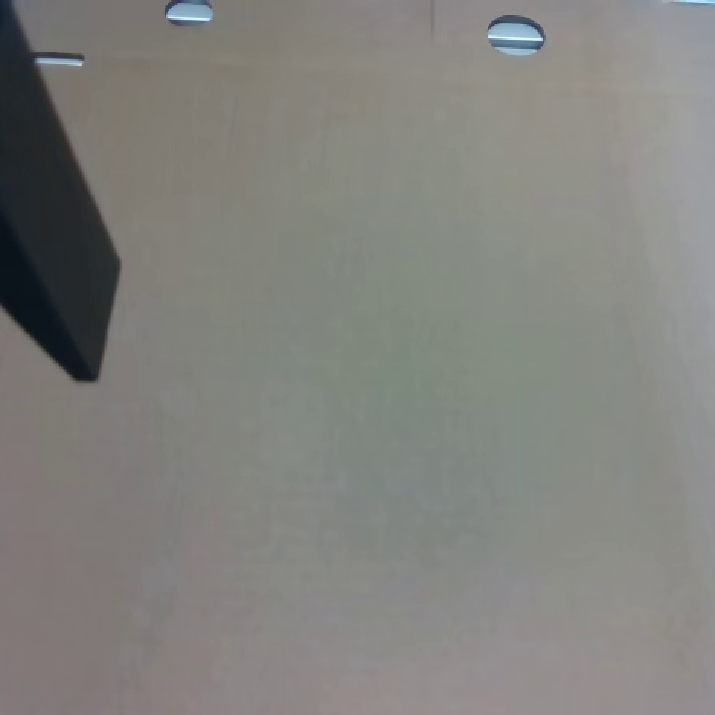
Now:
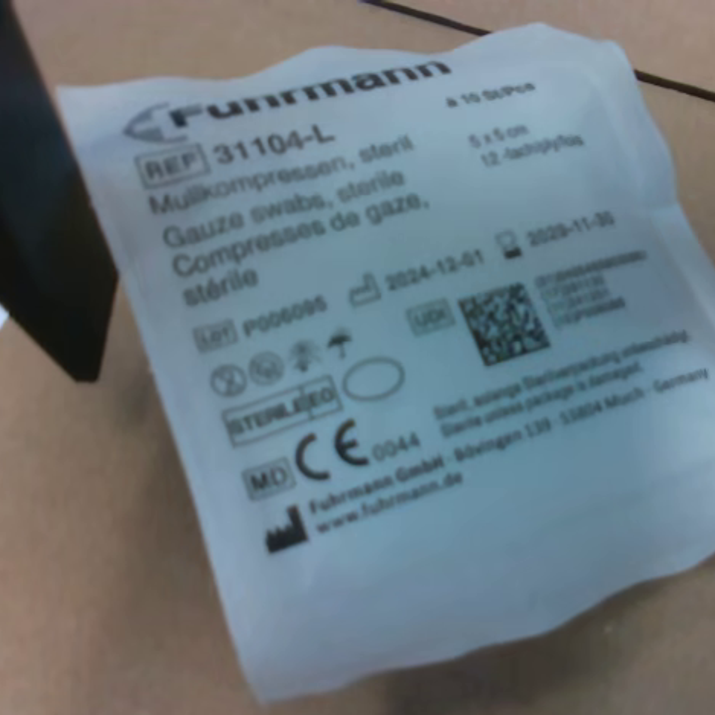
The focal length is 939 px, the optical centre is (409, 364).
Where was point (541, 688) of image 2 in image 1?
out of view
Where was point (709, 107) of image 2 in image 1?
out of view
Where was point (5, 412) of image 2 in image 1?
out of view
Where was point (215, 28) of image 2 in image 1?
out of view
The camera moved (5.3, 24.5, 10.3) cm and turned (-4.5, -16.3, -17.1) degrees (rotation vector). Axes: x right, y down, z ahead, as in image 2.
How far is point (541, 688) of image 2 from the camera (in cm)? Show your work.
Same point in image 1: out of view, so can't triangulate
Estimated depth ≈ 11.3 cm
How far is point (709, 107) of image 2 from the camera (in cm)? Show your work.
Same point in image 1: out of view, so can't triangulate
Estimated depth ≈ 15.3 cm
